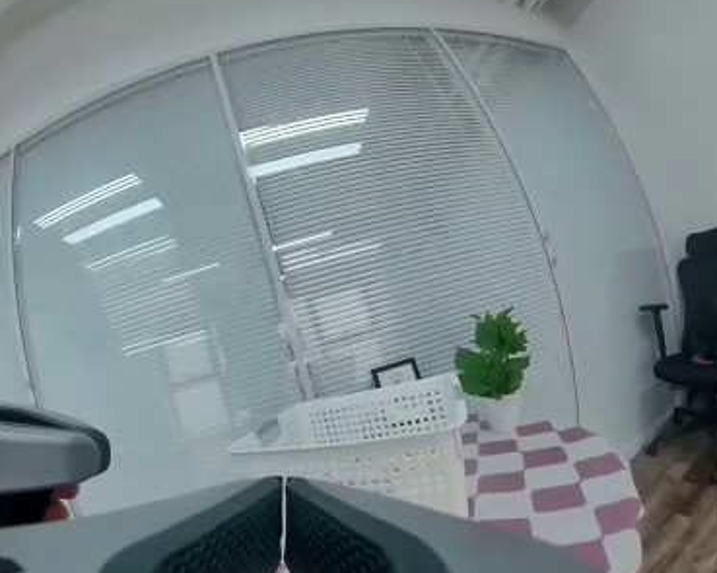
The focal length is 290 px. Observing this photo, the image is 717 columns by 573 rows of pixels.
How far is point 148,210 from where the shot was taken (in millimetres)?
938

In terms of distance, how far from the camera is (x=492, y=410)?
2.230ft

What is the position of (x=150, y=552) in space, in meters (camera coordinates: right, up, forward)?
(-0.050, -0.067, 0.043)

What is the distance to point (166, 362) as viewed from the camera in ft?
2.782

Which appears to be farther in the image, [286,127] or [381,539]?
[286,127]

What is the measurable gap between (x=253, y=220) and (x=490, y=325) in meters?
0.831

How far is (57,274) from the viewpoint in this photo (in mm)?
801

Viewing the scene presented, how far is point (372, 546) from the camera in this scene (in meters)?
0.062

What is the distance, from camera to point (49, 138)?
2.933ft

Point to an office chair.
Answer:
[714, 327]

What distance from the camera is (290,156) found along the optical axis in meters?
1.086

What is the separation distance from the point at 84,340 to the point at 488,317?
4.478ft

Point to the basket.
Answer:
(381, 430)

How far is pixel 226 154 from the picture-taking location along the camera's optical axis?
1043 mm

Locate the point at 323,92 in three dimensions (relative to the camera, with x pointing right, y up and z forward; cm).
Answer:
(-11.6, 83.9, 118.1)

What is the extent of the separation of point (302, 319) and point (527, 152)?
4.241 ft

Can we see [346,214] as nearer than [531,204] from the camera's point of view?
Yes

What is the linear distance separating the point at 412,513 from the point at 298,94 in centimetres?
142.3
